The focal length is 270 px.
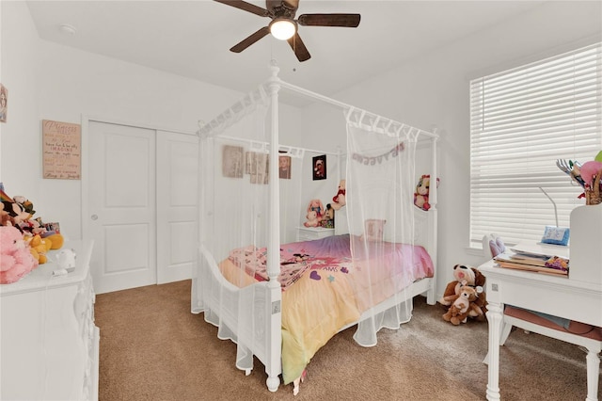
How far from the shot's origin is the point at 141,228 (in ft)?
11.4

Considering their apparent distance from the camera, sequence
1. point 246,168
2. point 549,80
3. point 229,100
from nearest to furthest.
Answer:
point 246,168 → point 549,80 → point 229,100

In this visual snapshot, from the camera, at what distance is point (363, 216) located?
2.07 m

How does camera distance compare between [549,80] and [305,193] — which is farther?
[305,193]

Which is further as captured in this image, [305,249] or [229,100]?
[229,100]

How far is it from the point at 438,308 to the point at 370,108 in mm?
2623

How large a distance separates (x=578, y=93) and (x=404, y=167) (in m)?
1.48

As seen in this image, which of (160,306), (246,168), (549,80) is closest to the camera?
(246,168)

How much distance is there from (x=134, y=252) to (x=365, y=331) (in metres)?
3.00

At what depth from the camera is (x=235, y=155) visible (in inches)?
79.8

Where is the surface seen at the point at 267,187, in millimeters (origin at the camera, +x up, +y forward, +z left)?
(85, 1772, 223)

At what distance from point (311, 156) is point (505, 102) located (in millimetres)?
2522

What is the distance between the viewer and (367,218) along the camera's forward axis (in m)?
2.11

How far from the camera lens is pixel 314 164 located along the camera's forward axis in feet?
13.9

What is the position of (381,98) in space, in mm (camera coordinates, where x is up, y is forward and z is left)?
(1370, 3559, -1080)

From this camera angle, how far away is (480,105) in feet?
8.89

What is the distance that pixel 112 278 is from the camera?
3.28 m

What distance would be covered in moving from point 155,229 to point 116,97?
5.59 feet

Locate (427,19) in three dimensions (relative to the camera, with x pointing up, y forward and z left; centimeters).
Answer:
(171, 250, -119)

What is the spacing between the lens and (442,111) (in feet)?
9.73

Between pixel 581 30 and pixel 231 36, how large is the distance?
3079mm

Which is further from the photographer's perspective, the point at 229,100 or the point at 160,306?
the point at 229,100

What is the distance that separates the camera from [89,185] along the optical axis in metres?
3.13
